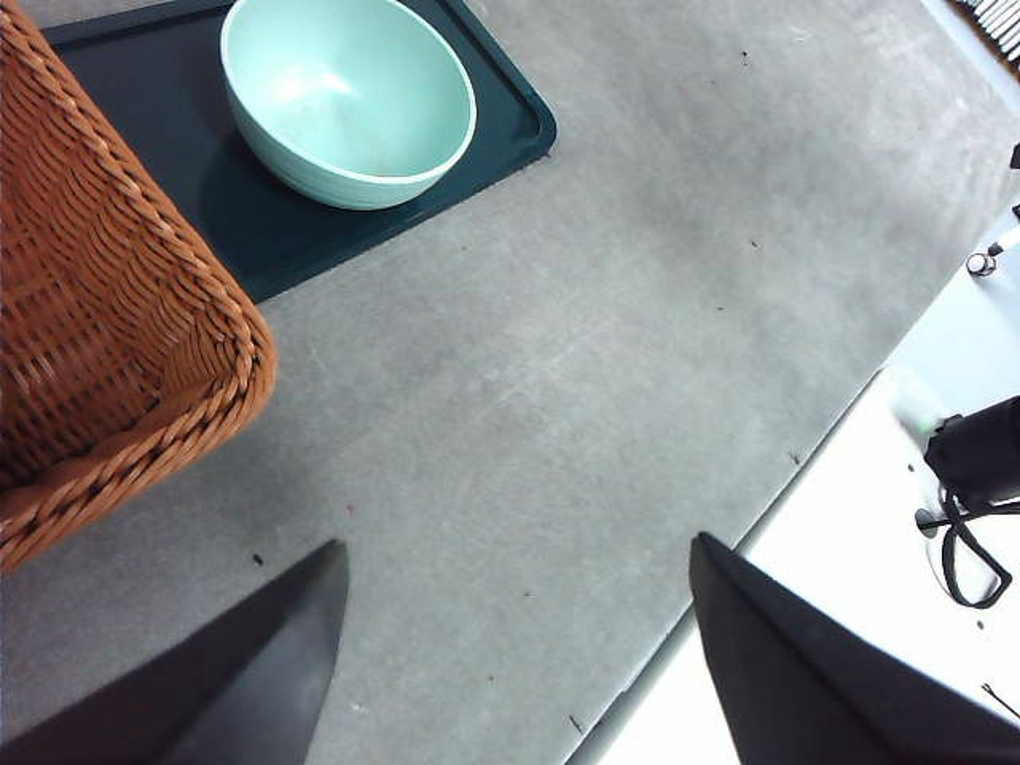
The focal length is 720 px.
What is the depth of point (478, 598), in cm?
33.2
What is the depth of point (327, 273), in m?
0.364
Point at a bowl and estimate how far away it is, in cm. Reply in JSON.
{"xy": [353, 99], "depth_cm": 40.2}
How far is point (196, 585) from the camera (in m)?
0.285
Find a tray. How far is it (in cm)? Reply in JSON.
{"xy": [147, 62], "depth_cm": 36.2}
